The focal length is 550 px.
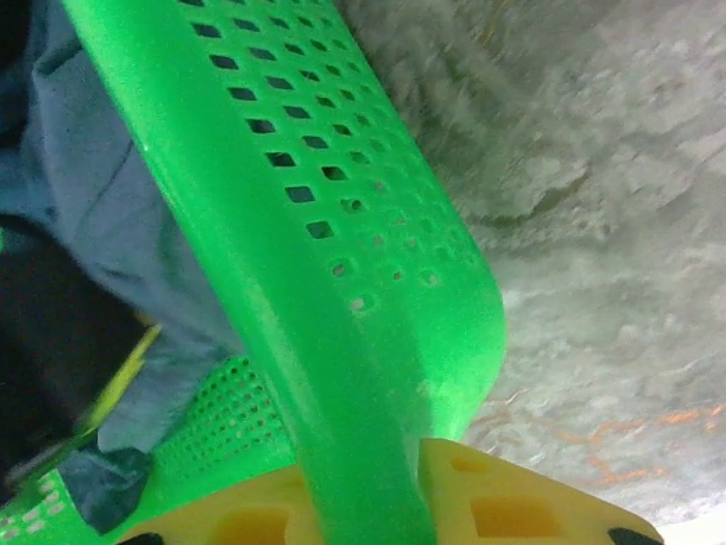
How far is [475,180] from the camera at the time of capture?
0.173 meters

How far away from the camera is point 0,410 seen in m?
0.152

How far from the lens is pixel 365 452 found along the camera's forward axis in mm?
62

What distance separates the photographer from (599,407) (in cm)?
16.7

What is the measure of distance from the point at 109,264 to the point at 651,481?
172 millimetres

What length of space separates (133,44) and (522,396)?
0.158 m

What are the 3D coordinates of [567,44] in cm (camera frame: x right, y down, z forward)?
(5.6, -6.2, 14.5)

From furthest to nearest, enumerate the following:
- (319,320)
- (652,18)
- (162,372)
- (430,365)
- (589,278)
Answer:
(162,372) → (589,278) → (652,18) → (430,365) → (319,320)

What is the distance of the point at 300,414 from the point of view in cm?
6.0

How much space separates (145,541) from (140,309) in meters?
0.114

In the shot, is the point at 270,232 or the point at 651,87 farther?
the point at 651,87

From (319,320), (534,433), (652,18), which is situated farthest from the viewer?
(534,433)

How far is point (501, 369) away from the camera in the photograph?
0.604 feet

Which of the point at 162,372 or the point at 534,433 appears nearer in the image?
the point at 534,433

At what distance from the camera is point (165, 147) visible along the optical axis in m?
0.065

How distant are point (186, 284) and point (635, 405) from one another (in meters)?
0.136

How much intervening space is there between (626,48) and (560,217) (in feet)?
0.157

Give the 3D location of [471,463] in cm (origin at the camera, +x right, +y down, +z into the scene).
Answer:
(1.6, 2.9, 8.2)

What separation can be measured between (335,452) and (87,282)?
136 millimetres

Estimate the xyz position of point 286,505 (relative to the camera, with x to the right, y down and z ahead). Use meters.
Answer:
(-0.010, 0.030, 0.071)

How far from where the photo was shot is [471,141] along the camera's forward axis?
0.170 meters

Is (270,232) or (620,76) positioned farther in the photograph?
(620,76)

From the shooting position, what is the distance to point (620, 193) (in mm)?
147
